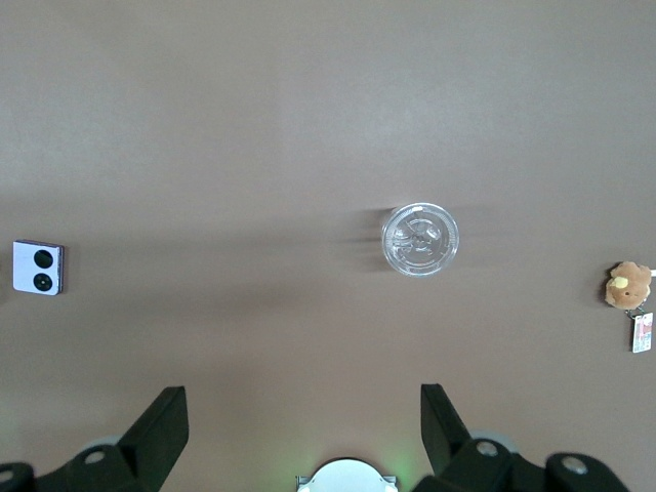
### distance camera the spot at pixel (255, 347)
In millimetres, please.
689

### How far away from the viewer does the spot at pixel (347, 452) sit, in millimetres?
727

### Roughly how far is the plush toy located at (625, 285) from the spot at pixel (167, 149) in the actual scene, in millimetres?
764

### Depth to the plush toy located at (625, 285), please. In millimetres, please.
631

### Guess how far the phone located at (39, 268) is from the lens. In millimetres, please.
647

### Quick one: the spot at pixel (70, 380) nearer the lens than the spot at pixel (35, 90)? Return a boolean.
False

